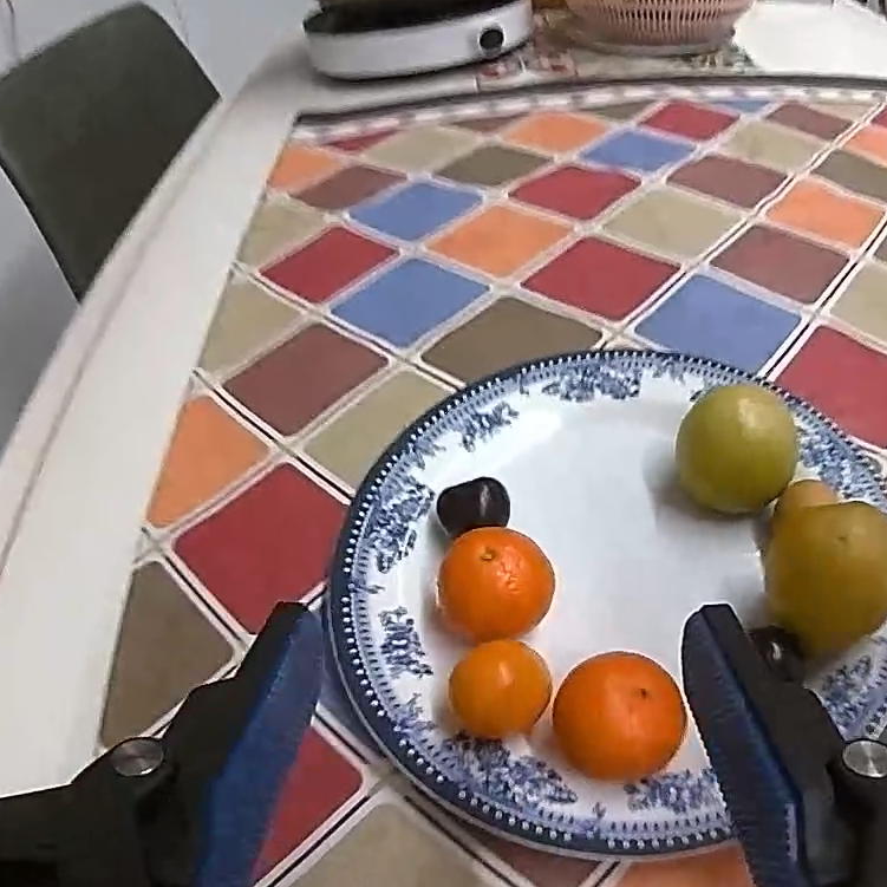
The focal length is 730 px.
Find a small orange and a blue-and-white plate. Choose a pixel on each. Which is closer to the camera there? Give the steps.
Small orange: at (500, 683), depth ≈ 21.1 cm
Blue-and-white plate: at (572, 432), depth ≈ 31.5 cm
Compare the depths: 21.1 < 31.5
Closer: small orange
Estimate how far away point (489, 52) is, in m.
0.650
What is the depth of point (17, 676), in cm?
25.6
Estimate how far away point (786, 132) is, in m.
0.526
